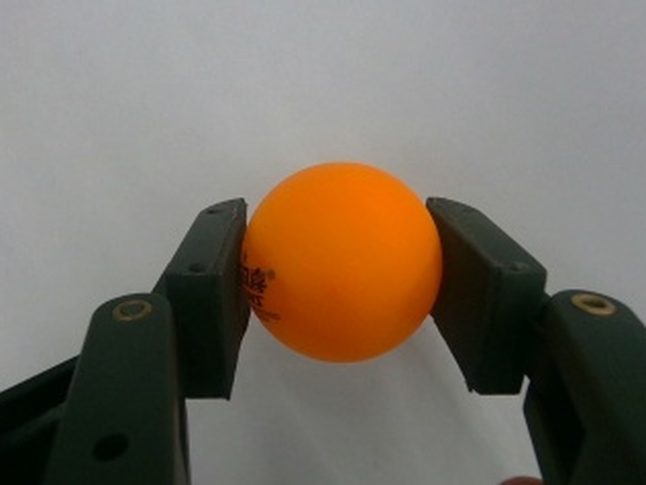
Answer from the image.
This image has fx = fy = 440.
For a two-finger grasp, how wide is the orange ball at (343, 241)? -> 41 millimetres
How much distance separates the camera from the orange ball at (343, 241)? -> 84 millimetres
